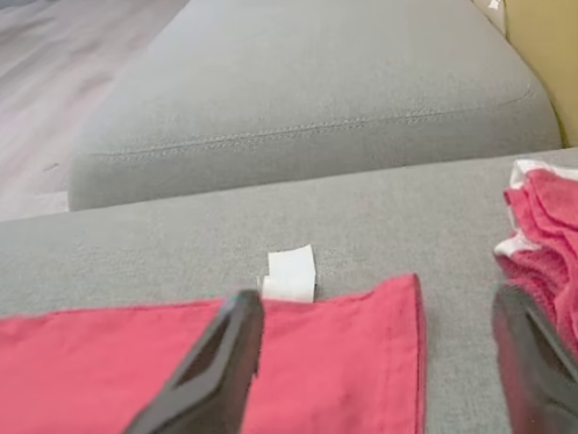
the spot at column 5, row 55 depth value ... 2.704 m
line length the spot at column 565, row 236 to the spot at column 5, row 55 ... 2.905 m
the spot at column 25, row 270 camera depth ... 0.380 m
larger camera distance the spot at column 149, row 193 or the spot at column 565, row 236 ... the spot at column 149, row 193
the spot at column 535, row 18 observed depth ... 0.696 m
farther object (the spot at column 312, row 201 | the spot at column 166, row 102) ... the spot at column 166, row 102
